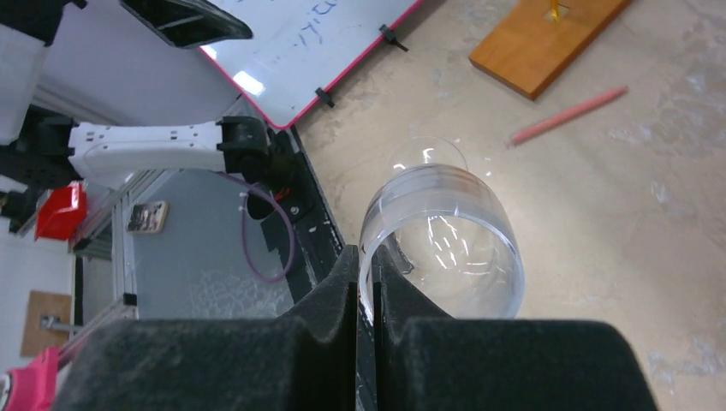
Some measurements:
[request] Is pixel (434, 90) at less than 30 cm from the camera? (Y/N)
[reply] N
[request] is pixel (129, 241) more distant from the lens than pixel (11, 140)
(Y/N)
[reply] Y
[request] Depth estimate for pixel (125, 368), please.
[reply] About 3.1 cm from the camera.
